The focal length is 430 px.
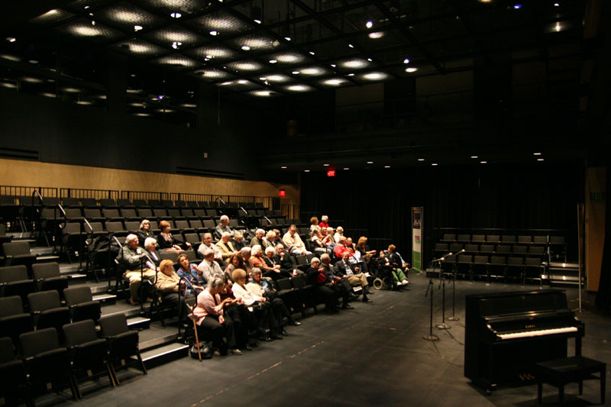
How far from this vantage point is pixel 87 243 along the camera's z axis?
7352 mm

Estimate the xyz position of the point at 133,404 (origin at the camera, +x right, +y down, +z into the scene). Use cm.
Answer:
(-174, 203, 430)

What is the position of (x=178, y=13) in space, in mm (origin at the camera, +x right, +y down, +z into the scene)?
(-2756, -4122, 9219)

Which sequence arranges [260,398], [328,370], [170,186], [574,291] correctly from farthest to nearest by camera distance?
[170,186], [574,291], [328,370], [260,398]

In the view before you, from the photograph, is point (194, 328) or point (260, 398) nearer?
point (260, 398)

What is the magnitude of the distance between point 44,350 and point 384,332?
483 centimetres

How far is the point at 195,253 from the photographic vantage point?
8.77 meters

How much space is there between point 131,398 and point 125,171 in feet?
28.7

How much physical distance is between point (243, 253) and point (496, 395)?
14.5 ft

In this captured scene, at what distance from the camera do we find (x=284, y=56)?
38.1 feet

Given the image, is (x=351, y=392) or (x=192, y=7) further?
(x=192, y=7)

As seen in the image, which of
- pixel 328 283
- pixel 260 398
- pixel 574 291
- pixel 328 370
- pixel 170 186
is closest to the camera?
pixel 260 398

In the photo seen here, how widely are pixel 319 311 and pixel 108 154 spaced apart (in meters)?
7.29

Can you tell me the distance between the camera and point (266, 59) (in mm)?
11891

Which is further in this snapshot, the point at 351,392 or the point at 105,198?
the point at 105,198

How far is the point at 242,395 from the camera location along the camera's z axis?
4531 mm

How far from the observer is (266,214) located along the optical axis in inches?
561

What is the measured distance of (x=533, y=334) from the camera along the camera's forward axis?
186 inches

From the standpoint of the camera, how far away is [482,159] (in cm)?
1295

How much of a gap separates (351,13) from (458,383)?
8.22 m

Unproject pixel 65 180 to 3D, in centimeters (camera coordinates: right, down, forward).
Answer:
(-601, -57, 1064)

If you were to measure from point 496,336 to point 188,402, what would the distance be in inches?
130

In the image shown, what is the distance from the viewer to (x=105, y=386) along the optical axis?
4.78 m
